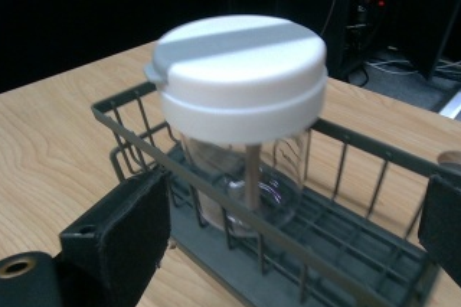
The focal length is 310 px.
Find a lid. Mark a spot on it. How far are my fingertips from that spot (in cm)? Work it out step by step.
Where the fingertips would meet: pixel (287, 191), depth ≈ 11.2 cm
Lid: pixel (236, 71), depth ≈ 12.0 cm
Forward = object depth − fingertip depth = 12.0 − 11.2 = 0.8 cm
Right of the fingertips ≈ -1.9 cm
Down from the fingertips ≈ -4.5 cm
Distance = √(forward² + right² + down²) = √(0.8² + (-1.9)² + (-4.5)²) = 4.9 cm
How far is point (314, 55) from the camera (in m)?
0.131
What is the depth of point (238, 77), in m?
0.119
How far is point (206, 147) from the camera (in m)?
0.144
